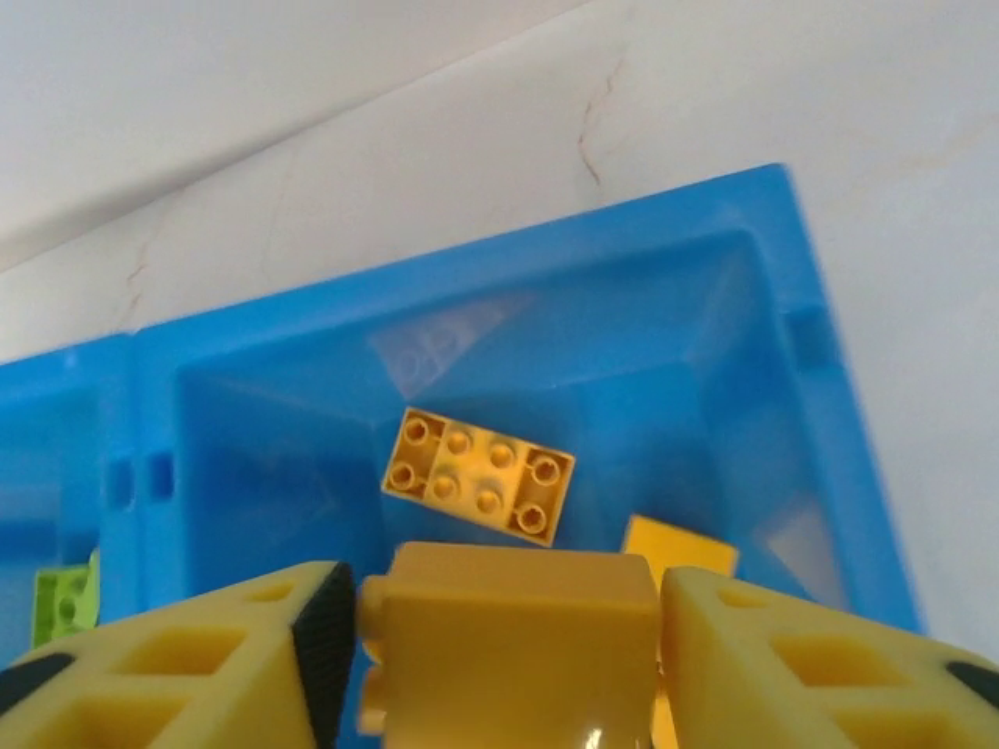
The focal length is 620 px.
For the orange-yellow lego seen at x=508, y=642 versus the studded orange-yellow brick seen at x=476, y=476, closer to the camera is the orange-yellow lego.
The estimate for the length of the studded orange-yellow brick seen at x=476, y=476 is 63 mm.
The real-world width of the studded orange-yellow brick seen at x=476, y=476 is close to 32 mm.
